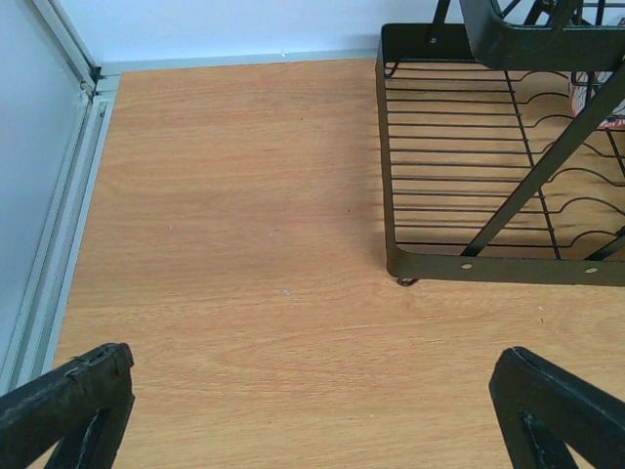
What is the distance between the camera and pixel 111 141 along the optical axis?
0.439 m

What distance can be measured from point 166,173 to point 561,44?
0.371m

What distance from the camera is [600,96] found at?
15.6cm

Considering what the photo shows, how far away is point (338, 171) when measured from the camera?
41.1cm

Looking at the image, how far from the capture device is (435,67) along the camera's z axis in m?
0.468

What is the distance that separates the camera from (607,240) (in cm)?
36.7

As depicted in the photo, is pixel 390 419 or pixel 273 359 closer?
pixel 390 419

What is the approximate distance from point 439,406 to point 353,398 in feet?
0.229

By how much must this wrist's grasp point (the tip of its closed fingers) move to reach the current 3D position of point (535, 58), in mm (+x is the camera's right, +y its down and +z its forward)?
(87, -101, 52)

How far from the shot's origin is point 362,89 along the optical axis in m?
0.467

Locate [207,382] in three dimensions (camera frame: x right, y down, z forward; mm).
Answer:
(-85, 126, 317)

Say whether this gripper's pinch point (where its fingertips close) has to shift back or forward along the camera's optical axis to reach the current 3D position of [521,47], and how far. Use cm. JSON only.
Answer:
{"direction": "forward", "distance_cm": 4.9}

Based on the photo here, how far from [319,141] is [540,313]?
0.277m

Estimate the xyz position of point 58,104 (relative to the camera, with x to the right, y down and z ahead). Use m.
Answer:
(-0.301, -0.153, 0.454)

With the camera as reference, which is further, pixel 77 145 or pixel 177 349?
pixel 77 145

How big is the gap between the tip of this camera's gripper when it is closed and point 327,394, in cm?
23.8

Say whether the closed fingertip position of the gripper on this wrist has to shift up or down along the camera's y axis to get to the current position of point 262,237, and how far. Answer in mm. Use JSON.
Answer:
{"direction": "up", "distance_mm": 28}

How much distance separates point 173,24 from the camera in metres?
0.472

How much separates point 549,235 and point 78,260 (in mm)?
461

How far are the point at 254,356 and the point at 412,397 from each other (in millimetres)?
135

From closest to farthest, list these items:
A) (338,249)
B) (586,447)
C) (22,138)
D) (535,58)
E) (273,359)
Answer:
(586,447) → (535,58) → (273,359) → (338,249) → (22,138)

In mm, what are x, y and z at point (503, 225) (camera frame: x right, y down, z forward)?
(129, -4, 254)

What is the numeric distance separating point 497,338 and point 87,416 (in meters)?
0.331

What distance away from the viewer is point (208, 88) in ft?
1.552

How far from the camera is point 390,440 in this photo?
29.5 cm

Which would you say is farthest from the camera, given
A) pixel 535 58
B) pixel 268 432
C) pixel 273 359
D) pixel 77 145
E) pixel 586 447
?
pixel 77 145

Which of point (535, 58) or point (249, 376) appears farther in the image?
point (249, 376)
